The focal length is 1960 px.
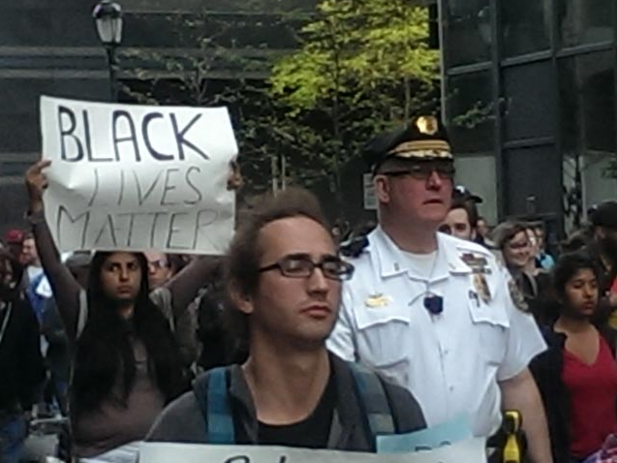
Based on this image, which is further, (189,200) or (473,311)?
(189,200)

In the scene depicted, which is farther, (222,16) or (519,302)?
(222,16)

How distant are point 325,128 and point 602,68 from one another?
13282mm

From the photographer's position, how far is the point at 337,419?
4.53 m

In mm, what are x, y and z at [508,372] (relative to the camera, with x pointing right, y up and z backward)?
(695, -491, -6800)

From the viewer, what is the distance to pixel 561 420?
8326 mm

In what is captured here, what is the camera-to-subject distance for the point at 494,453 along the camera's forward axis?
6.83 metres

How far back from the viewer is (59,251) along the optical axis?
850 centimetres

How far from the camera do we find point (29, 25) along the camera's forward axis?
38284 millimetres

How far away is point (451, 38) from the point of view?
28175 millimetres

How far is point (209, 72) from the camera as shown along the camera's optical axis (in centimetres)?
3894

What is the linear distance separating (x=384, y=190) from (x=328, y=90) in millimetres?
28190

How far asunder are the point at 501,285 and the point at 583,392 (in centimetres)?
184

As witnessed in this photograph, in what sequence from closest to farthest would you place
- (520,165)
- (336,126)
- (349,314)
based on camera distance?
(349,314) → (520,165) → (336,126)

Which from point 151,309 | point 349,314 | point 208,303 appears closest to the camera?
point 349,314

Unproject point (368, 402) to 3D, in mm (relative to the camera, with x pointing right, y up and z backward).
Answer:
(140, -397, -4548)

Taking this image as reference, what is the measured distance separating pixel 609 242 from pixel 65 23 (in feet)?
91.4

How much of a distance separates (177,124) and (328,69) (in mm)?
25613

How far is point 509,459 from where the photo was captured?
6.84m

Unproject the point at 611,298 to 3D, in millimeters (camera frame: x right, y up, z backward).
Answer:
(1622, -360, -10437)

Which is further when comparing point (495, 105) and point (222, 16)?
point (222, 16)

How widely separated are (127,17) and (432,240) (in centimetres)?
3389

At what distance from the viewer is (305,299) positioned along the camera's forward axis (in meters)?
4.56
